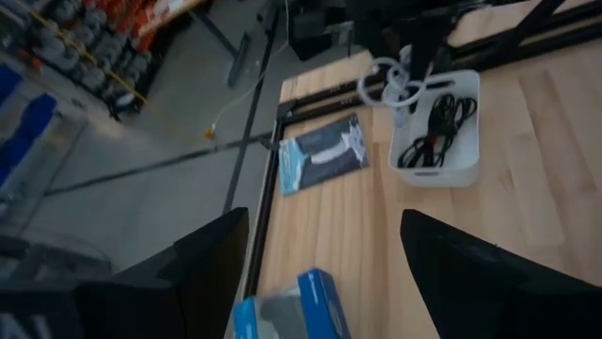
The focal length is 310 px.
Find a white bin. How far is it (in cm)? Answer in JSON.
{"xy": [456, 174], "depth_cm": 50.1}
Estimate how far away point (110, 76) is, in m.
3.56
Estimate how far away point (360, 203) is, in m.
0.61
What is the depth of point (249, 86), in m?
2.73
